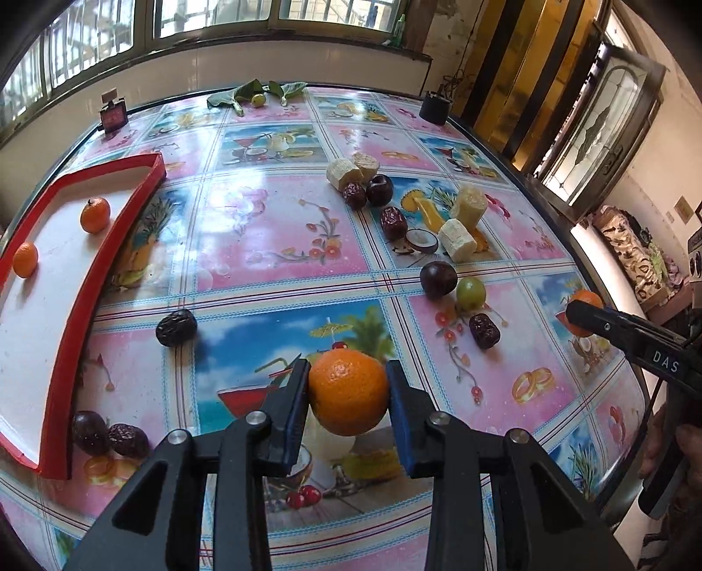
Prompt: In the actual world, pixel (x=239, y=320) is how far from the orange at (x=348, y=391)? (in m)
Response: approximately 0.087 m

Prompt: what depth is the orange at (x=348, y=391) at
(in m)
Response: approximately 0.094 m

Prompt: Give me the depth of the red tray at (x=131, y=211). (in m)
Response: approximately 0.156 m

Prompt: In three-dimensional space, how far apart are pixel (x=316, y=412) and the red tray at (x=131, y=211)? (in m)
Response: approximately 0.204 m

